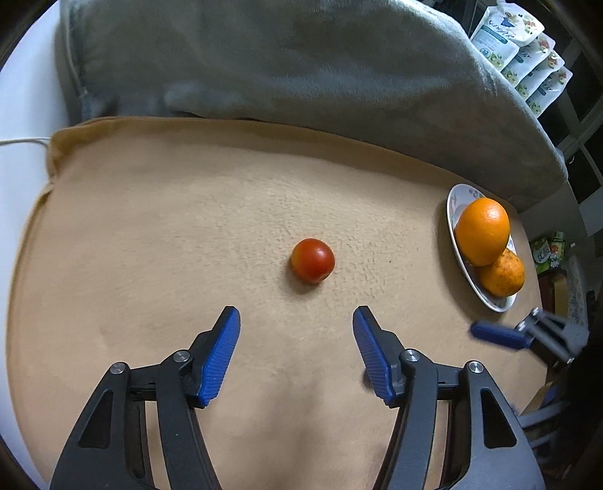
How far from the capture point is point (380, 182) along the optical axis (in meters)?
0.241

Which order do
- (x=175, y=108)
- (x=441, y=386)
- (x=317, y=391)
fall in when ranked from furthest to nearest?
(x=175, y=108) > (x=317, y=391) > (x=441, y=386)

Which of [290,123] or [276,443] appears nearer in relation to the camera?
[276,443]

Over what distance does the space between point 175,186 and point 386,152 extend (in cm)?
23.7

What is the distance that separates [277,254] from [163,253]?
91mm

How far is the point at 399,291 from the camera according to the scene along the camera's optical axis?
0.197 metres

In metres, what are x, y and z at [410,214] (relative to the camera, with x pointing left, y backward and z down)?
(-0.129, -0.236, -0.041)

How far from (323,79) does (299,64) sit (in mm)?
25

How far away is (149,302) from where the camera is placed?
143mm

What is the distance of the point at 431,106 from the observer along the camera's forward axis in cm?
17.1

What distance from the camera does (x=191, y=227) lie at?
0.567 ft

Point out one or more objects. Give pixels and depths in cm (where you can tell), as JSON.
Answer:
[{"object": "bulky grey plush blanket", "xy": [302, 64], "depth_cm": 14.9}, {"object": "red tomato", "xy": [312, 260], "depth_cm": 16.2}, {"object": "soft tan fleece cushion", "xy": [151, 234], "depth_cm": 16.2}, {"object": "thin white cable", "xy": [23, 141]}]

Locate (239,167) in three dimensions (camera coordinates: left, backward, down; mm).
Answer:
(53, -204, -77)

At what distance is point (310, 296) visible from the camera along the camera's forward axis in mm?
177

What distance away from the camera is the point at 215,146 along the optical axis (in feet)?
0.678

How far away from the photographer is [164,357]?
0.433 feet

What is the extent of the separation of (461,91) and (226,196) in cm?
25.7

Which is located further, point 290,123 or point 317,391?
point 290,123
